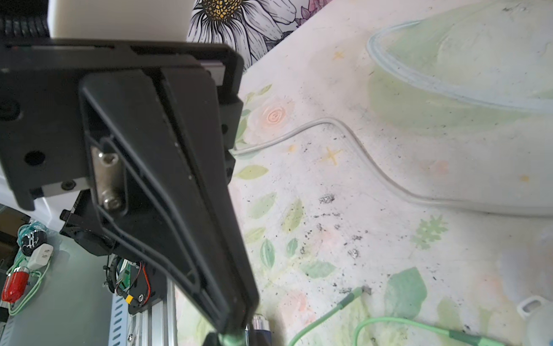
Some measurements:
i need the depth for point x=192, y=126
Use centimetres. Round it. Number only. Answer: 10
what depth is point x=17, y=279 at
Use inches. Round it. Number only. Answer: 22
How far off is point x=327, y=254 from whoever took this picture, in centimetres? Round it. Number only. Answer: 32
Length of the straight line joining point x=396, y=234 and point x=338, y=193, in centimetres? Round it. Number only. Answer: 8
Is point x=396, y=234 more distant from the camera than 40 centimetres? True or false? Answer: false
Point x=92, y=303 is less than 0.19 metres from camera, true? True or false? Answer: false
